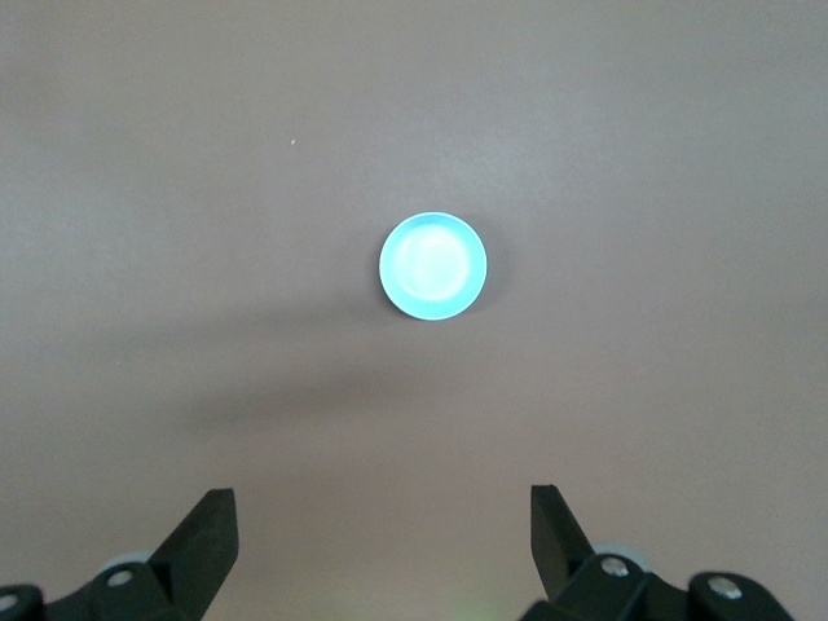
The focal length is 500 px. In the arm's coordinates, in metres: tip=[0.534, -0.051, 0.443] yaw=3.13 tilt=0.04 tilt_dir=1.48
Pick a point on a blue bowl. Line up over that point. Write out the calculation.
Blue bowl: pixel (432, 258)
Spot straight below the gripper: (405, 307)
Error right in the image ≈ 0.033 m
Error up in the image ≈ 0.055 m
Image right, in the arm's axes = (cos(yaw), sin(yaw)) = (cos(3.13), sin(3.13)) = (-1.000, 0.012)
Image up, in the arm's axes = (-sin(yaw), cos(yaw)) = (-0.012, -1.000)
Move = error right × image right + error up × image up = 0.033 × (-1.000, 0.012) + 0.055 × (-0.012, -1.000) = (-0.034, -0.055) m
Target = tip + move = (0.534, -0.051) + (-0.034, -0.055) = (0.500, -0.106) m
Distance to move = √((-0.034)² + (-0.055)²) = 0.065 m
Lined up before the move (within 0.02 m)? 0.065 ≥ 0.02, so no
